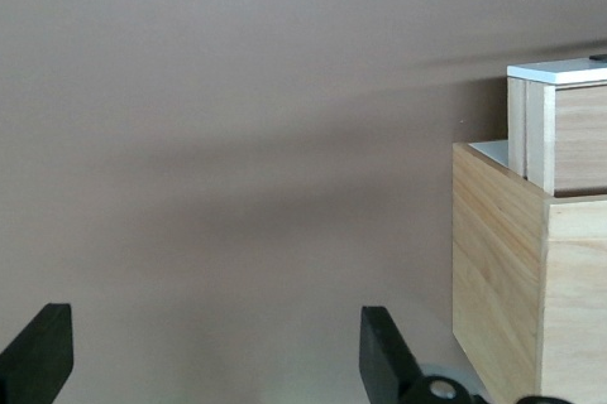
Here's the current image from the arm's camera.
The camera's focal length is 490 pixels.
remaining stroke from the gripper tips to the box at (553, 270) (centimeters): 21.8
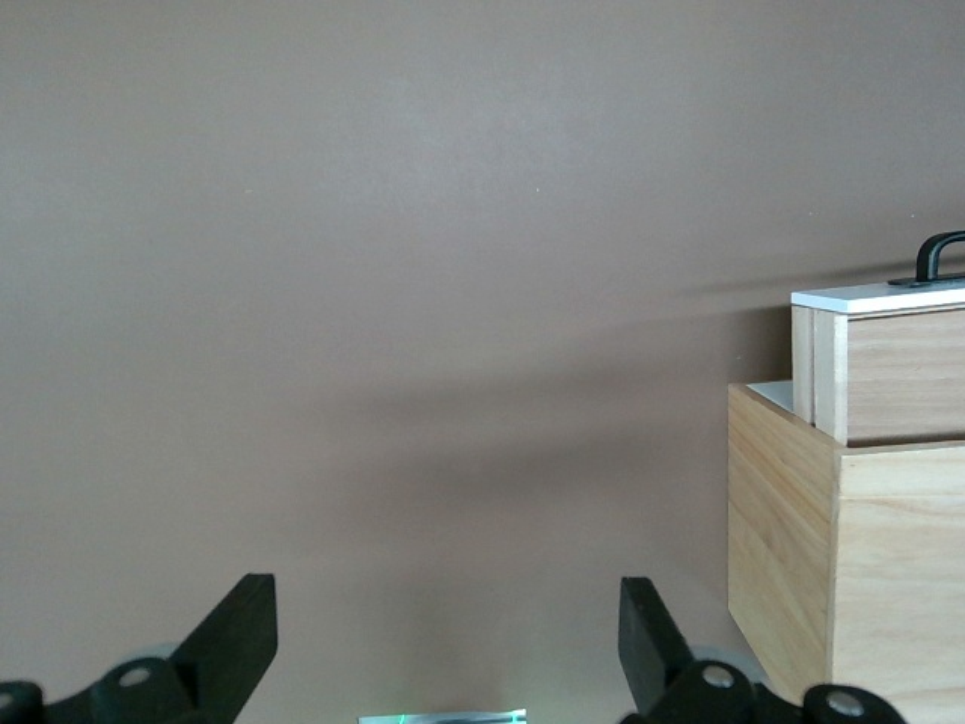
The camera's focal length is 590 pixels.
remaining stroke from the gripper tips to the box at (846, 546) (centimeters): 22.2
